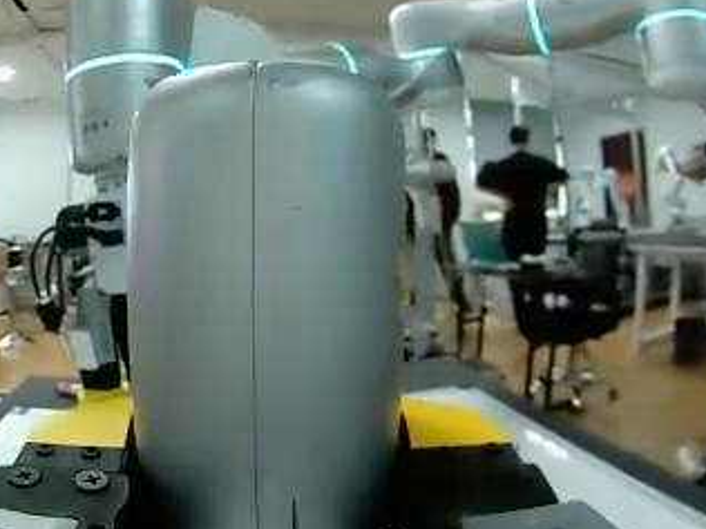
1. What's the 3D distance the probe at x=262, y=387 to the spot at x=479, y=45? Use cm. Roughly is fine.
About 66 centimetres
2. I need to know which of the spot at x=304, y=23 and the spot at x=452, y=92 is farther from the camera.
The spot at x=304, y=23
3. Work out how far the spot at x=168, y=273 is from the spot at x=664, y=331. Use cm. Roughly is fine.
About 389 centimetres
4. Camera distance of the spot at x=506, y=356? Use cm. Roughly is fine.
About 303 centimetres
5. Farther one, the probe at x=262, y=387 or the spot at x=664, y=331?
The spot at x=664, y=331
